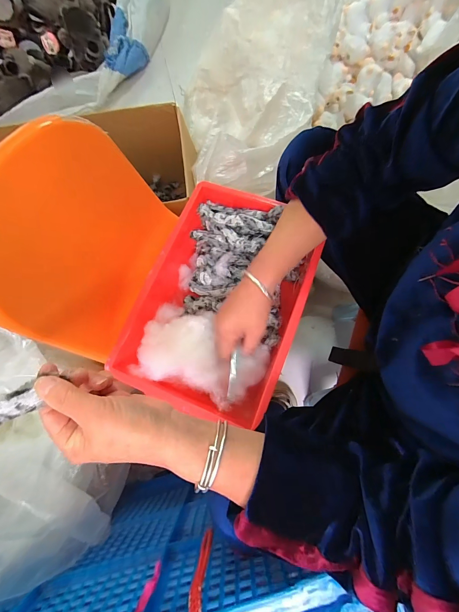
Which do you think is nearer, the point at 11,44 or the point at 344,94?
the point at 344,94

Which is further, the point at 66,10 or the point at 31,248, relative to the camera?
the point at 66,10

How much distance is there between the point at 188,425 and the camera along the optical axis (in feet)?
0.858

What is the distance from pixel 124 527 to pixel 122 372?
0.320 meters

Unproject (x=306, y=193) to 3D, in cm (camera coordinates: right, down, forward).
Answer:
(10.0, -14.6, 35.7)

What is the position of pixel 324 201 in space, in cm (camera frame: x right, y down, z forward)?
(12.4, -13.7, 36.0)

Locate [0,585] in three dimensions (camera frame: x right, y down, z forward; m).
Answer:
(-0.272, 0.332, 0.327)

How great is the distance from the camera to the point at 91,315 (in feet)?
1.395

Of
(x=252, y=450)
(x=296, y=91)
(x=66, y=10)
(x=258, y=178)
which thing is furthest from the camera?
(x=66, y=10)

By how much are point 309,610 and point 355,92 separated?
1078mm

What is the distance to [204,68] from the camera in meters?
0.764

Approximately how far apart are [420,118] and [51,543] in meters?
0.671

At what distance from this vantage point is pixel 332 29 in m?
0.727

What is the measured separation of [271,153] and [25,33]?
107.0 cm

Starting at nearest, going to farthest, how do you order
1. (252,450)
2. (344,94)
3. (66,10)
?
1. (252,450)
2. (344,94)
3. (66,10)

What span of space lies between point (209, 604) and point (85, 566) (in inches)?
9.59

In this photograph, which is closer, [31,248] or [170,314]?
[31,248]

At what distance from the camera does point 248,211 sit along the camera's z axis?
1.606 ft

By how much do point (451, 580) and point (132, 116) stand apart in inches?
36.49

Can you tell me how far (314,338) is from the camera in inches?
33.26

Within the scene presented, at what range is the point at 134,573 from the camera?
0.359 metres

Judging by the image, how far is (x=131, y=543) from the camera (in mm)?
438

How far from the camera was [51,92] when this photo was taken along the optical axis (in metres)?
0.952
